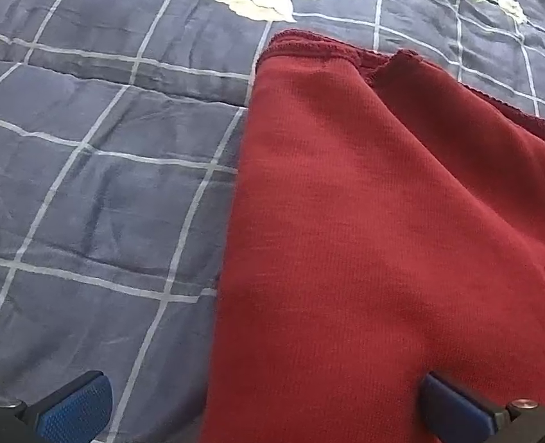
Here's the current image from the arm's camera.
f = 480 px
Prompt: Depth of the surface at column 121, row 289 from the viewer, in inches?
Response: 7.8 inches

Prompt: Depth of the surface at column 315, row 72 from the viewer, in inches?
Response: 8.5 inches

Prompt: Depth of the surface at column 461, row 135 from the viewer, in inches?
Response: 8.5 inches

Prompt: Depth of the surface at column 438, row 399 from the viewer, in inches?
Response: 5.0 inches

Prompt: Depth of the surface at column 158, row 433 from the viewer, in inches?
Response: 6.8 inches

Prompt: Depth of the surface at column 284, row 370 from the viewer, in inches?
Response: 5.4 inches

